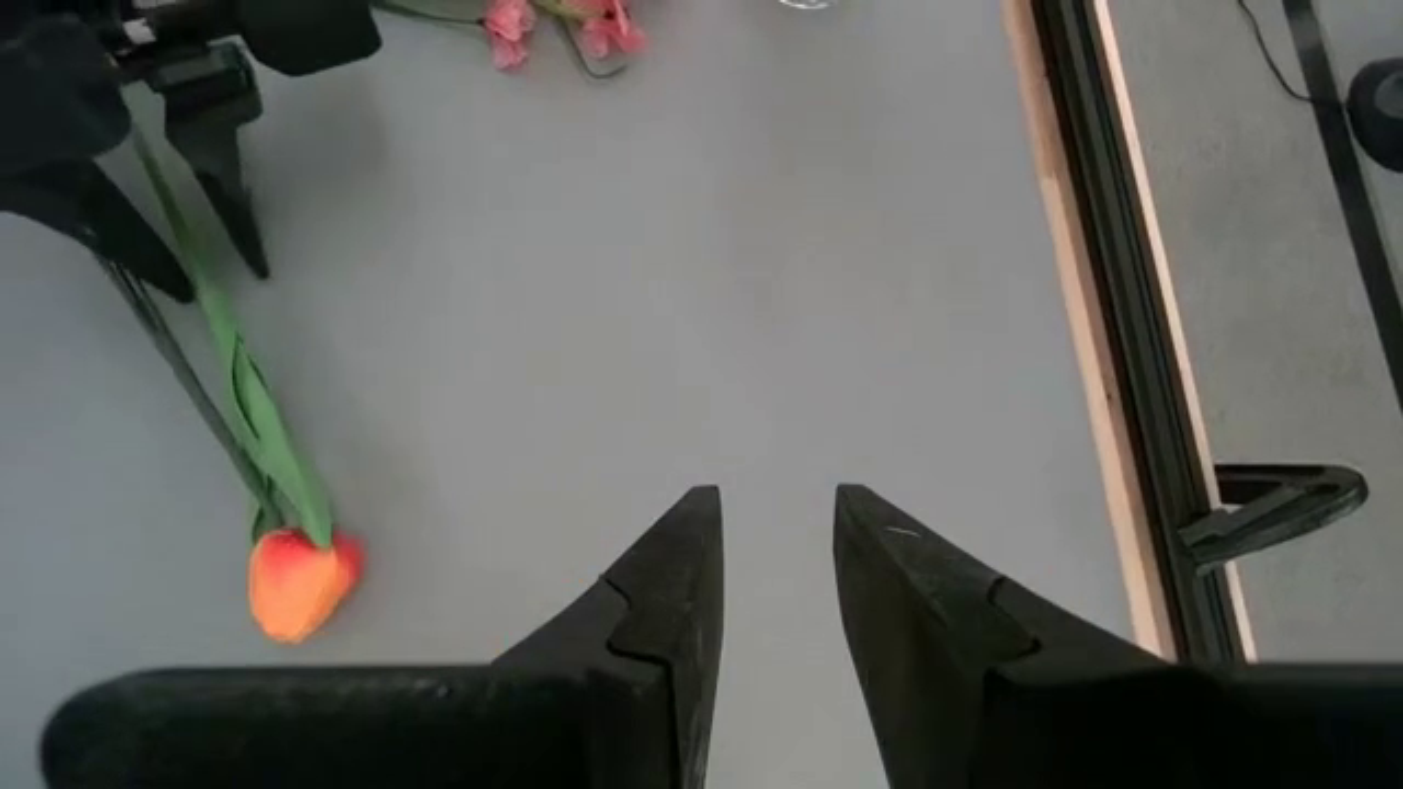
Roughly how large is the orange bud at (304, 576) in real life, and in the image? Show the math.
Physical size ≈ 3.7 cm
Opposite edges: (299, 641), (308, 539)
Size in the image = √((308 − 299)² + (641 − 539)²) = 102 px
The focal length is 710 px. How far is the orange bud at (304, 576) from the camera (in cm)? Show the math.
Distance = focal length × physical size / size in the image = 710 × 3.7 / 102 = 25.8 cm
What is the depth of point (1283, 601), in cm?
141.7
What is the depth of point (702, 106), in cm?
33.3
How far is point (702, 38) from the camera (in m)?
0.337
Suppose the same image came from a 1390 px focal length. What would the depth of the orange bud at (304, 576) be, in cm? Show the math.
Distance = focal length × physical size / size in the image = 1390 × 3.7 / 102 = 50.4 cm
